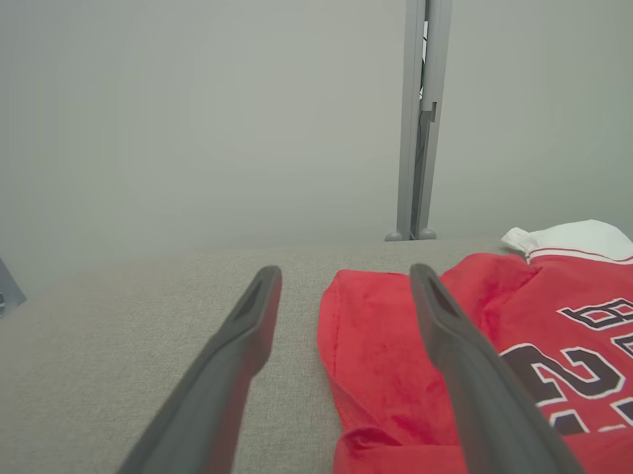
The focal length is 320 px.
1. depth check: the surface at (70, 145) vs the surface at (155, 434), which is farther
The surface at (70, 145)
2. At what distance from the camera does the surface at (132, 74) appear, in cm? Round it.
About 60cm
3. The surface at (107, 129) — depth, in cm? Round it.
About 65cm
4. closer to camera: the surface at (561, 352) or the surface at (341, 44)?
The surface at (561, 352)
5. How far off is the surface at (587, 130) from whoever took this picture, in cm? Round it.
About 58cm
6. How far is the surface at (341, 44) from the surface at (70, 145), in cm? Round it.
About 55cm
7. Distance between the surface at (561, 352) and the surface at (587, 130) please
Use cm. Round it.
About 58cm
